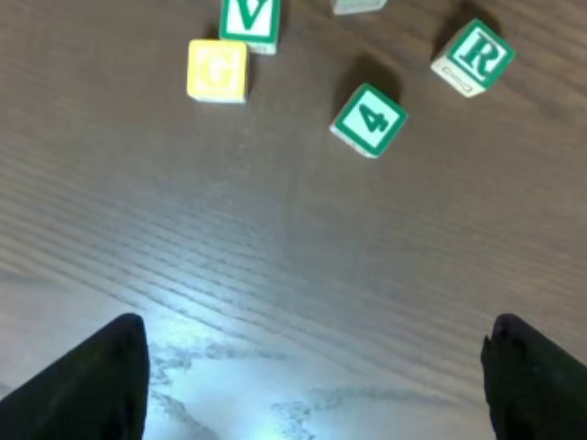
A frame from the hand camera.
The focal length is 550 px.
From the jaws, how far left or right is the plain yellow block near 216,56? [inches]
Left: 2.0 inches.
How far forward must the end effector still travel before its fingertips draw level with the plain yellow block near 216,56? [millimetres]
213 millimetres.
